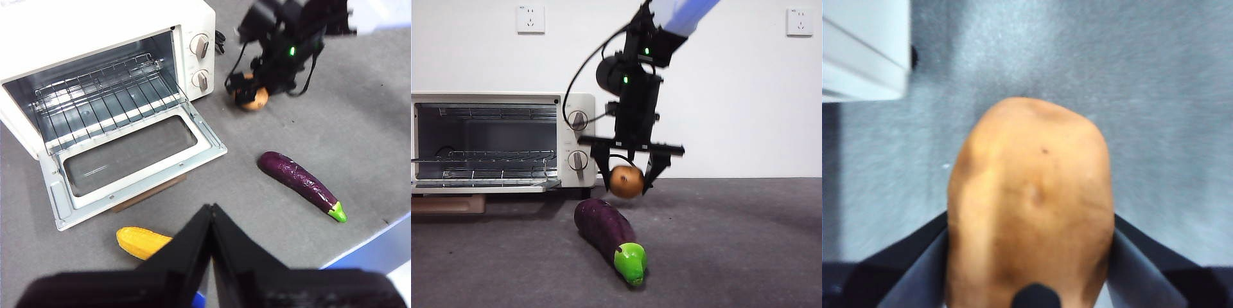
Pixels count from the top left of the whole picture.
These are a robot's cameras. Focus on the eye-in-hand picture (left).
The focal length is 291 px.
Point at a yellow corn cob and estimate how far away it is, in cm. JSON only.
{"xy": [141, 242], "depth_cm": 42.4}
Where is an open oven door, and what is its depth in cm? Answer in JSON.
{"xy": [128, 160], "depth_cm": 55.5}
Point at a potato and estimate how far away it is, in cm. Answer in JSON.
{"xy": [259, 100], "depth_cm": 57.0}
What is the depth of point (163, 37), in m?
0.513
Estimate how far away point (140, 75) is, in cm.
62.6
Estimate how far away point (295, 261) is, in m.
0.450
